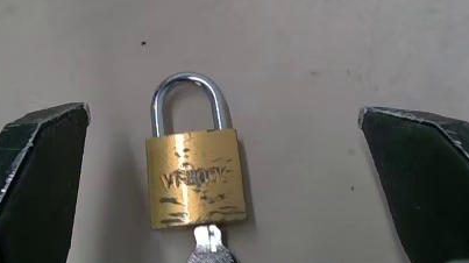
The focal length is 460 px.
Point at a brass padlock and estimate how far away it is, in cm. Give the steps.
Location: (194, 177)
Edges: (148, 186), (243, 181)
Span in pixels = √((243 - 148)² + (186 - 181)²) = 95 px
True span ≈ 2.2 cm
Distance from the camera = focal length · true span / span in pixels = 460 · 2.2 / 95 = 10.7 cm
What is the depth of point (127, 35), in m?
0.124
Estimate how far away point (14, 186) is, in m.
0.064
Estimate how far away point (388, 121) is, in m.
0.091
